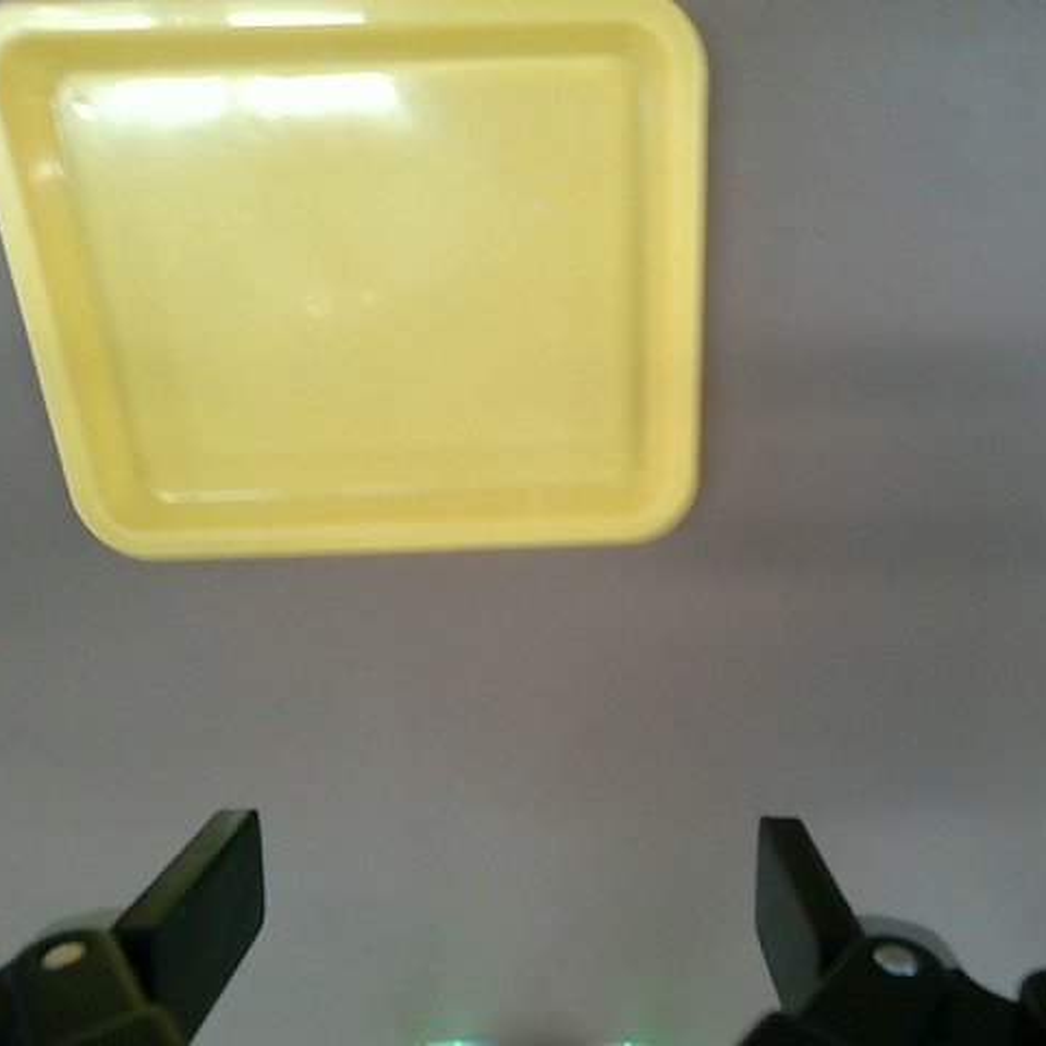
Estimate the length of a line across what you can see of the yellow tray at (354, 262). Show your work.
Real span ~ 33.5 cm
Opposite edges: (14, 278), (698, 278)
Span in the image = 698 - 14 = 684 px
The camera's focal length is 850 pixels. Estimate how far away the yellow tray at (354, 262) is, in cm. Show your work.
Depth = focal length * real span / span in the image = 850 * 33.5 / 684 = 41.6 cm
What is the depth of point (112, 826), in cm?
55.9
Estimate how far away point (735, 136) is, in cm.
41.4
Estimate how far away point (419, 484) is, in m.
0.479
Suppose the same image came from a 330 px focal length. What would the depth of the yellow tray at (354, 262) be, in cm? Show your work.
Depth = focal length * real span / span in the image = 330 * 33.5 / 684 = 16.2 cm
